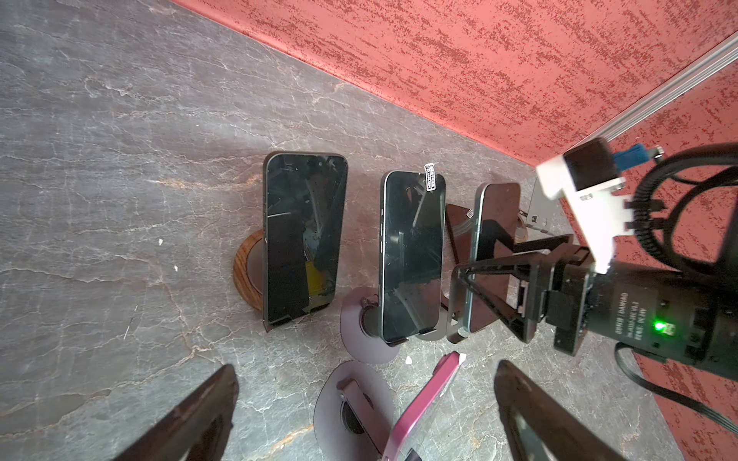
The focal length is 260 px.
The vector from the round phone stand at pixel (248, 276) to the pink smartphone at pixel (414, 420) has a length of 20 centimeters.
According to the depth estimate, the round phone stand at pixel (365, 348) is 29 centimeters from the camera.
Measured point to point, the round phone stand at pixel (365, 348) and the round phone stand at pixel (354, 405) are 6 centimeters apart.
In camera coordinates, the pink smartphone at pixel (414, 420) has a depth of 14 centimeters.
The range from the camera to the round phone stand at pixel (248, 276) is 26 centimeters.
